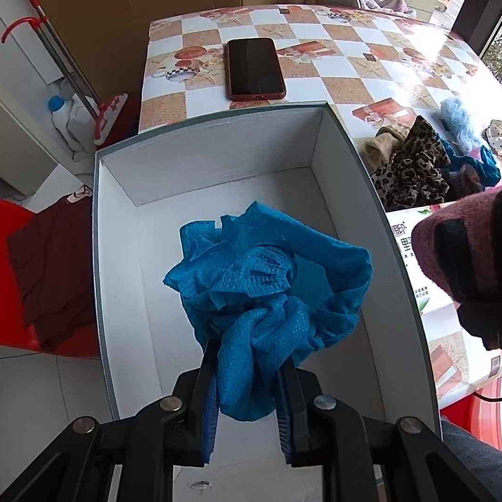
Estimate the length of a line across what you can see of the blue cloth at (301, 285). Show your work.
Real span ≈ 7.8 cm
Edges: (194, 333), (369, 256)
Span in pixels = √((369 - 194)² + (333 - 256)²) = 191 px
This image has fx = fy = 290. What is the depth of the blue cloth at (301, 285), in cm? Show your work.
Distance = focal length · real span / span in pixels = 290 · 7.8 / 191 = 11.8 cm
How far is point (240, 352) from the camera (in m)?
0.097
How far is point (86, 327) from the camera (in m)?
0.524
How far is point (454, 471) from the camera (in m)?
0.043
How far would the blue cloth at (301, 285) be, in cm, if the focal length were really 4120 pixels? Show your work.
Distance = focal length · real span / span in pixels = 4120 · 7.8 / 191 = 168.3 cm
